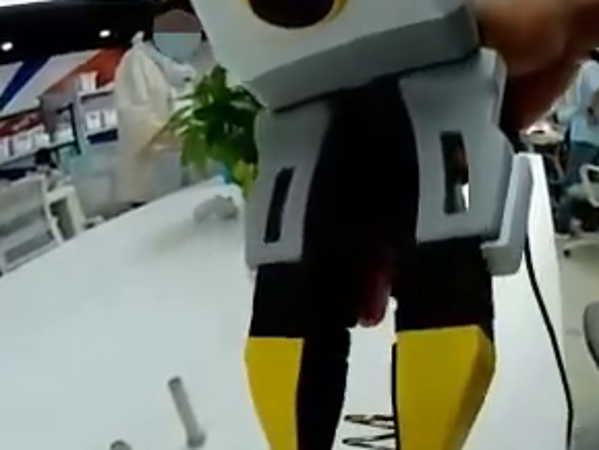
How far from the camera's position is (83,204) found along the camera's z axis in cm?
212.2

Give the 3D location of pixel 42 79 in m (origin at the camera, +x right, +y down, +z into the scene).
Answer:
(-3.384, -2.137, 4.883)

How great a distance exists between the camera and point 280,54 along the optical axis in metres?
0.125

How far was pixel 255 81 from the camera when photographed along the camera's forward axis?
13.8 cm

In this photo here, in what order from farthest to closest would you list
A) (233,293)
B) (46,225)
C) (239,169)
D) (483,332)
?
1. (46,225)
2. (239,169)
3. (233,293)
4. (483,332)

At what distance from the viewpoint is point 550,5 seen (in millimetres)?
149

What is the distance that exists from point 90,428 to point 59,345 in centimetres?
22.2

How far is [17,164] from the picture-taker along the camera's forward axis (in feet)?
14.533

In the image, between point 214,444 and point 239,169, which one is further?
point 239,169

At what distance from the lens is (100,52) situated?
5.392m

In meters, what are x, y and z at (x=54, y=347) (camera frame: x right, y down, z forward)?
(-0.335, 0.137, 0.511)

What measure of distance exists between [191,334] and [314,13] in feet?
1.397

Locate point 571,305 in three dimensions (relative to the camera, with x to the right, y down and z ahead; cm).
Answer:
(141.5, 35.9, 195.8)

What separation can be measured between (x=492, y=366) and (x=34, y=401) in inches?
18.78

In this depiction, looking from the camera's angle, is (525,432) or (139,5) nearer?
(525,432)

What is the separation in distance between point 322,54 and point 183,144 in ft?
2.609

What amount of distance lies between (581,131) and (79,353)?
2.874 meters

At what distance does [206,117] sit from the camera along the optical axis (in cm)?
79.9

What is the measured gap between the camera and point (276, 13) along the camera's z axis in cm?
11.0

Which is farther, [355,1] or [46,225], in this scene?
[46,225]

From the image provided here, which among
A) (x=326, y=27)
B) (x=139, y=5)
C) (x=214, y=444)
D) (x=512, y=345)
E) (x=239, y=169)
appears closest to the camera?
(x=326, y=27)

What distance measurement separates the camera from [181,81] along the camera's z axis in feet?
5.499
